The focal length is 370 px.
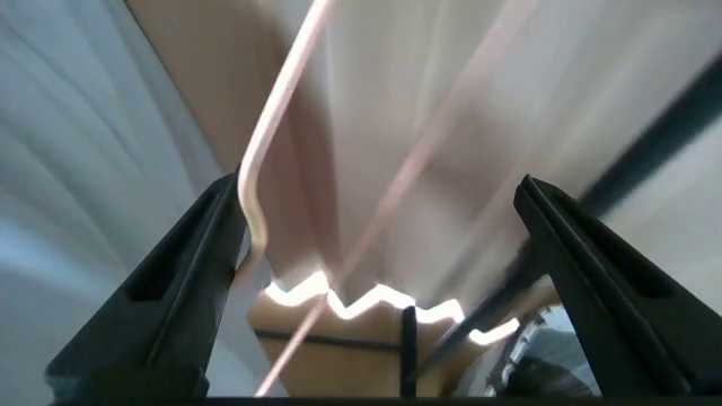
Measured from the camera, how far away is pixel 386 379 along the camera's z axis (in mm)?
920

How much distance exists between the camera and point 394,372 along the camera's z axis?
927mm

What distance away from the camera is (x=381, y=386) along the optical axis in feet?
2.999
